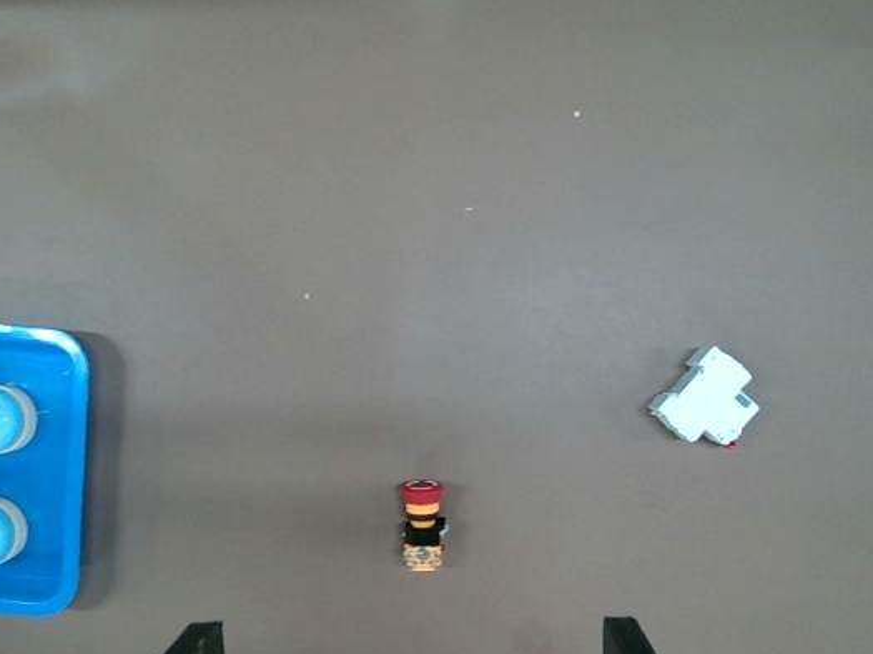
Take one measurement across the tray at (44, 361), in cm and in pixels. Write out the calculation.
Physical span ≈ 26.4 cm
Opposite edges: (4, 325), (4, 613)
Span in the image = 613 − 325 = 288 px
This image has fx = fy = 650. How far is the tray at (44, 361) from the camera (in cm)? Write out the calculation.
Depth = focal length × physical span / span in the image = 650 × 26.4 / 288 = 59.6 cm
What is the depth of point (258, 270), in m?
0.591
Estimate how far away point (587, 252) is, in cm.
58.2
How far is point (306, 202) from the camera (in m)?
0.586
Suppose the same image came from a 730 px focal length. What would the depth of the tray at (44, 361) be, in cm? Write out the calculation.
Depth = focal length × physical span / span in the image = 730 × 26.4 / 288 = 66.9 cm
